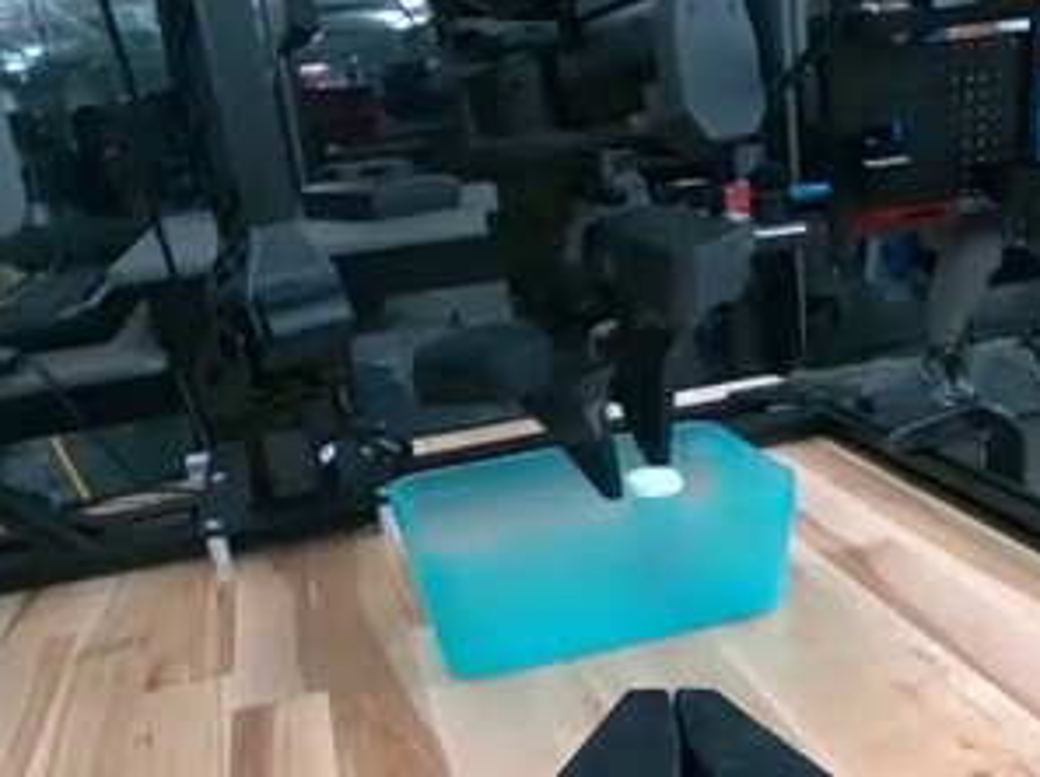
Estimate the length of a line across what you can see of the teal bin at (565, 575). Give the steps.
Actual span ≈ 17.3 cm
Opposite edges: (417, 582), (792, 508)
Apparent span = √((792 − 417)² + (582 − 508)²) = 382 px
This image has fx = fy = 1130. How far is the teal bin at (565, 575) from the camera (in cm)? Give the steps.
Distance = focal length × actual span / apparent span = 1130 × 17.3 / 382 = 51.2 cm
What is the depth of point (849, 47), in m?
2.23
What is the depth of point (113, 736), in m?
0.49
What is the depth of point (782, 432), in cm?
78.1
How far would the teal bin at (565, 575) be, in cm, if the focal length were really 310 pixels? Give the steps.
Distance = focal length × actual span / apparent span = 310 × 17.3 / 382 = 14.0 cm
